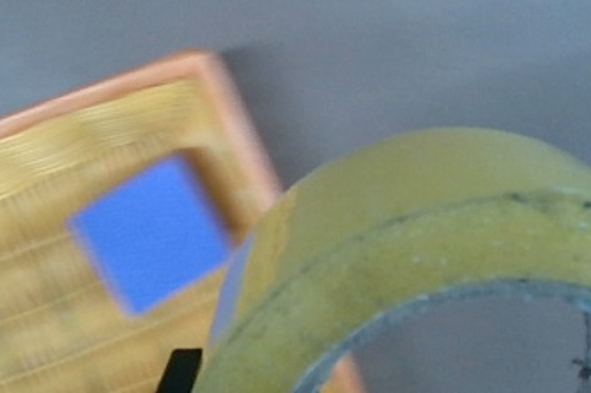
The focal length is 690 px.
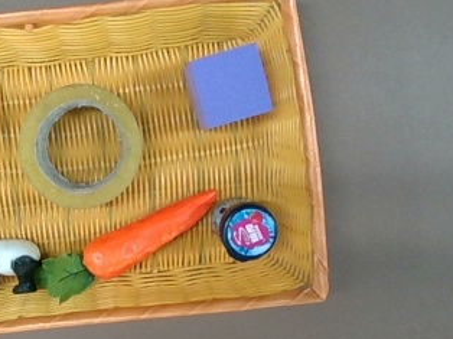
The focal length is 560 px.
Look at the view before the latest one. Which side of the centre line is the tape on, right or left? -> right
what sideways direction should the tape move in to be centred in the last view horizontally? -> right
